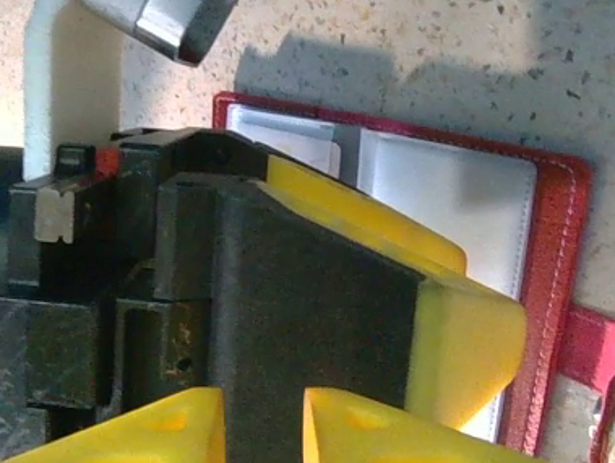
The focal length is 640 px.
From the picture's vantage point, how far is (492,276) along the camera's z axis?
0.195 meters

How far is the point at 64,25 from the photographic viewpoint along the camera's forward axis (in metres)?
0.116

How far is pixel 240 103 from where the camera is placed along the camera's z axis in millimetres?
258

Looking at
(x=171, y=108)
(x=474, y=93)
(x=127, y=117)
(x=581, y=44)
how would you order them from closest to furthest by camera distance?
1. (x=581, y=44)
2. (x=474, y=93)
3. (x=171, y=108)
4. (x=127, y=117)

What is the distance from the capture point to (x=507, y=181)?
189 millimetres

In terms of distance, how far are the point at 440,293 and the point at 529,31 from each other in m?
0.103

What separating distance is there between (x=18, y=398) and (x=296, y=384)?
4.9 cm

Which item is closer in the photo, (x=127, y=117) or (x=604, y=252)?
(x=604, y=252)

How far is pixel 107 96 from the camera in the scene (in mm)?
132

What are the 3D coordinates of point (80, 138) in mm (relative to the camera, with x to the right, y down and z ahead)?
(-48, -19, 129)

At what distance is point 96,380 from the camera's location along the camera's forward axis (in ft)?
0.359

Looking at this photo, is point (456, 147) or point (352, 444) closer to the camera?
point (352, 444)

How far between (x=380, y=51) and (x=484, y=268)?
7.9 centimetres

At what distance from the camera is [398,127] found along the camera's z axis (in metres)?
0.211

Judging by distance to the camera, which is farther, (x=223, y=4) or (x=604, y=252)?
(x=604, y=252)

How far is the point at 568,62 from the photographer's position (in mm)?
172

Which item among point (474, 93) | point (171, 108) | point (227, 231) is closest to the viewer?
point (227, 231)

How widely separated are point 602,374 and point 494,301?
0.251ft

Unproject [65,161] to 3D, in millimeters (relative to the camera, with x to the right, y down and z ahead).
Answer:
(-49, -14, 124)

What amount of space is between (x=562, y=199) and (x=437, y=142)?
42mm

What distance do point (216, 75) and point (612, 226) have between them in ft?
0.563

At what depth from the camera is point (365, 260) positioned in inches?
4.21

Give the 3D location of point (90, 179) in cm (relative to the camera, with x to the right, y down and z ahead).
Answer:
(-4.3, -1.0, 12.1)
